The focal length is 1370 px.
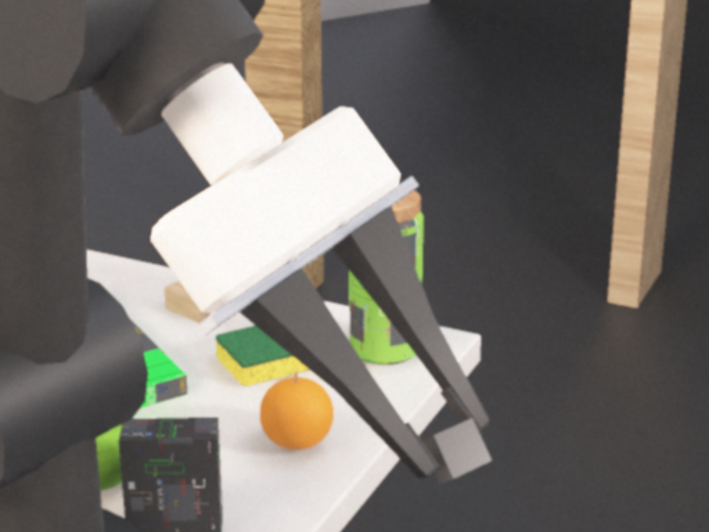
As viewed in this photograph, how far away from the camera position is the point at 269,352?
3.942 ft

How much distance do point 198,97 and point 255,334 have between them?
2.079ft

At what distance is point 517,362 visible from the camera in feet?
9.019

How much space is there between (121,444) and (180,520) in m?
0.075

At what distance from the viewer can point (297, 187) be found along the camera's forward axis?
0.625 meters

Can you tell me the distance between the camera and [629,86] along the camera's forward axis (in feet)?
9.112

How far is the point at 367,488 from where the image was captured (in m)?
1.091

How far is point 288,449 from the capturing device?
1096 mm

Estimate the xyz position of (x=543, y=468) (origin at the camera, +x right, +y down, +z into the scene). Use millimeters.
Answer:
(327, 351, 2405)

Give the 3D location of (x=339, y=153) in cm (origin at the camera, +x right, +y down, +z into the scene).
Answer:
(-0.7, -5.3, 64.3)

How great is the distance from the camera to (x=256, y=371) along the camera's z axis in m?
1.194

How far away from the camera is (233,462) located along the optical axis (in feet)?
3.573

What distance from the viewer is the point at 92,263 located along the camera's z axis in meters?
1.428

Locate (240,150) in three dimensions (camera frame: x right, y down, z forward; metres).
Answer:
(-0.051, -0.052, 0.614)
